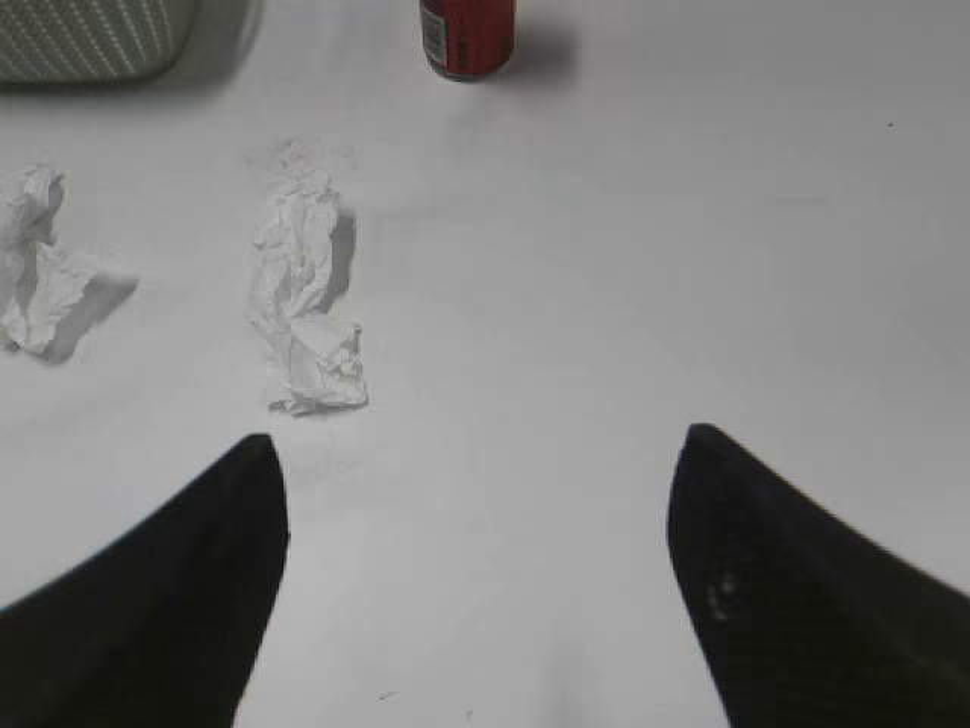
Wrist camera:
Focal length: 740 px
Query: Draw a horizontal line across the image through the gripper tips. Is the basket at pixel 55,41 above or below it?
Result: In the image, the basket at pixel 55,41 is above the gripper tips.
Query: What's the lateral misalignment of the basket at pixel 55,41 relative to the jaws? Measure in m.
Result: 0.223 meters left to line up with the basket at pixel 55,41.
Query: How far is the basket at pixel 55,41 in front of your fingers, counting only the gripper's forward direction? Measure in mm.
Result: The basket at pixel 55,41 is 341 millimeters ahead.
